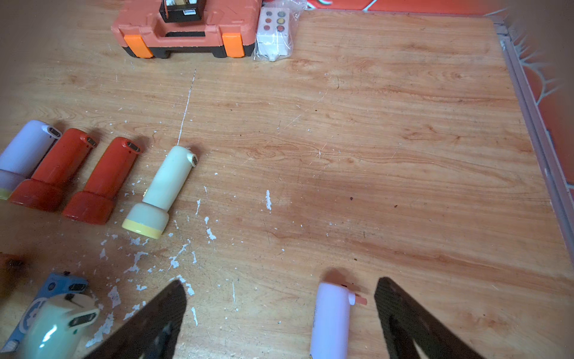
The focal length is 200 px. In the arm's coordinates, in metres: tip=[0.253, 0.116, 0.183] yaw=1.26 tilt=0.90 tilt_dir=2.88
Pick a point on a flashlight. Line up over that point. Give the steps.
Flashlight: pixel (146, 220)
Where the gripper would land: (290, 280)
Offset right in the image ≈ -0.178 m
Offset up in the image ≈ 0.063 m
Image right, in the arm's axes = (cos(yaw), sin(yaw)) = (cos(1.26), sin(1.26)) = (0.306, 0.952)
Image up, in the arm's axes = (-sin(yaw), cos(yaw)) = (-0.952, 0.306)
Move = offset right × image right + offset up × image up = -0.178 × (0.306, 0.952) + 0.063 × (-0.952, 0.306) = (-0.114, -0.150) m
Target = tip + move = (0.253, 0.116) + (-0.114, -0.150) = (0.139, -0.034) m
Distance to move = √((-0.114)² + (-0.150)²) = 0.188 m
Lined up already (within 0.02 m)? 0.188 ≥ 0.02, so no
